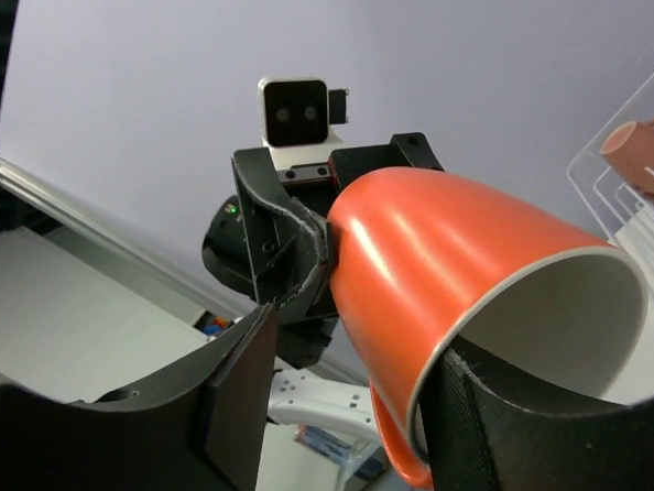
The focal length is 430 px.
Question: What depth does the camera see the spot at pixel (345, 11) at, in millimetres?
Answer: 568 mm

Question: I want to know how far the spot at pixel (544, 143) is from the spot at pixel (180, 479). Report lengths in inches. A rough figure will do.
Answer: 25 in

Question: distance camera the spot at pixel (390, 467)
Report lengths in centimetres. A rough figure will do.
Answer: 77 cm

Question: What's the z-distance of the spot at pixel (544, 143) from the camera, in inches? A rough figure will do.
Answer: 23 in

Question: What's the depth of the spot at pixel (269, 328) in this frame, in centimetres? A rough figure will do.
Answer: 13 cm

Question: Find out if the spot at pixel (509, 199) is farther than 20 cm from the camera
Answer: no

